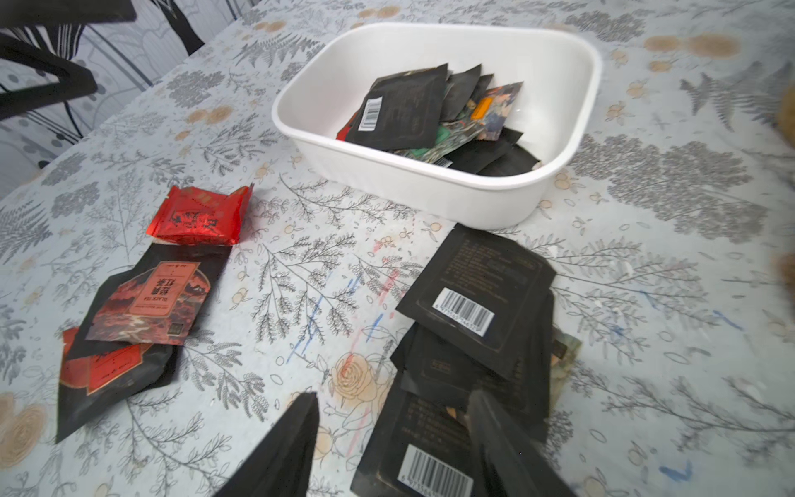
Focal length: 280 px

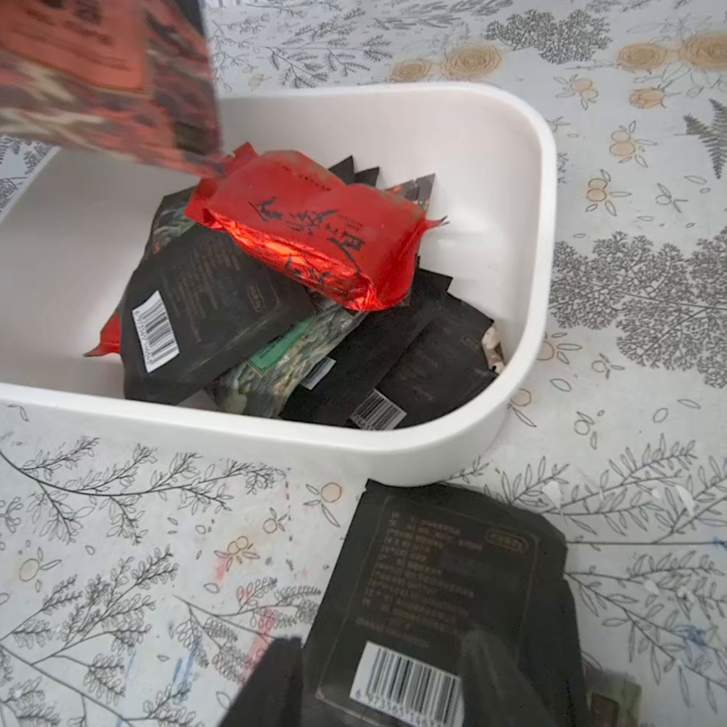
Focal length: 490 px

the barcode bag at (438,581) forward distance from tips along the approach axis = 62 mm.
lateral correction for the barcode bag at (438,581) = Right.
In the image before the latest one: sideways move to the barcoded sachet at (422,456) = 14 mm right.
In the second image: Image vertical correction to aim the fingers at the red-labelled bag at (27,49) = Up.
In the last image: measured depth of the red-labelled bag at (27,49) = 123 mm.
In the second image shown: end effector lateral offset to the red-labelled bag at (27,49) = 90 mm left.
